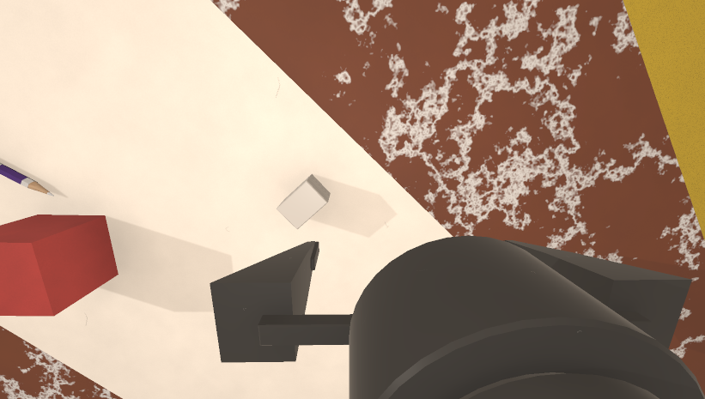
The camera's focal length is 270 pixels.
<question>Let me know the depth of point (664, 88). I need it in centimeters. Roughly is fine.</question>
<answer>83 centimetres</answer>
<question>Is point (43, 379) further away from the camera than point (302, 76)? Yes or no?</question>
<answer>yes</answer>
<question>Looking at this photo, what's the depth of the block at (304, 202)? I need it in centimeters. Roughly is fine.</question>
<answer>19 centimetres</answer>
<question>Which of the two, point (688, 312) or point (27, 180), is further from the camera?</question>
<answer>point (688, 312)</answer>
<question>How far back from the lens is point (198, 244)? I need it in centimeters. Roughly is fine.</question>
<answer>22 centimetres</answer>
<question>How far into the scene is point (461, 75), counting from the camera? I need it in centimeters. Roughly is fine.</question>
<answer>19 centimetres</answer>
